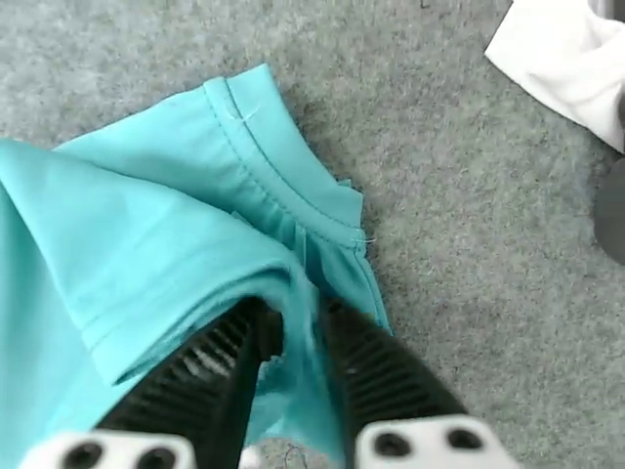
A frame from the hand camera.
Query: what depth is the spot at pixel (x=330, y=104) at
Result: approx. 17.6 centimetres
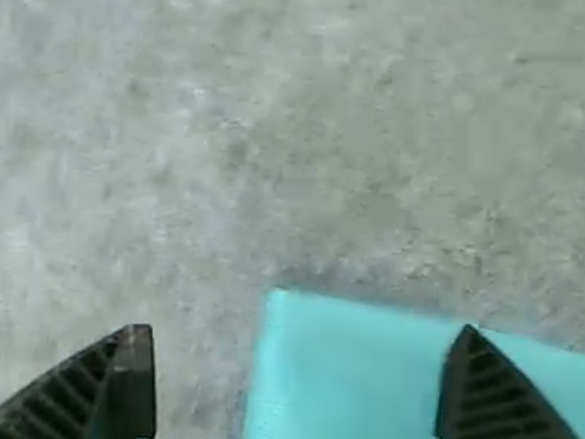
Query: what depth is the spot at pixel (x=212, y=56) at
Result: approx. 16.5 centimetres
